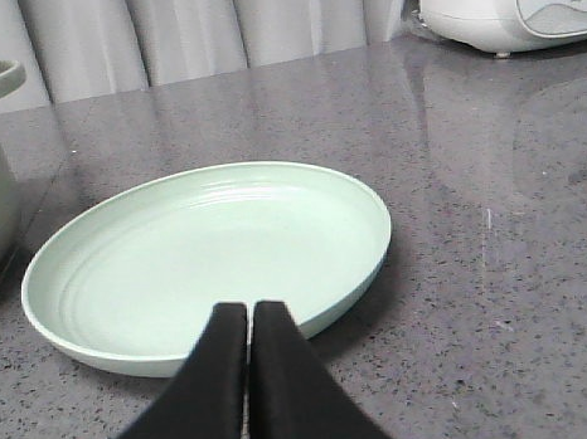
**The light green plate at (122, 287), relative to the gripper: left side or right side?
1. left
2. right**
1. left

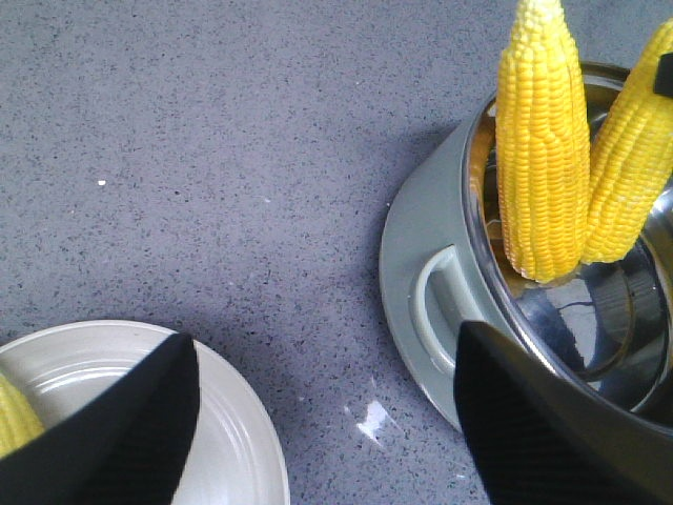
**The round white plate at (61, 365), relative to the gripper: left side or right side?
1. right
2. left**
2. left

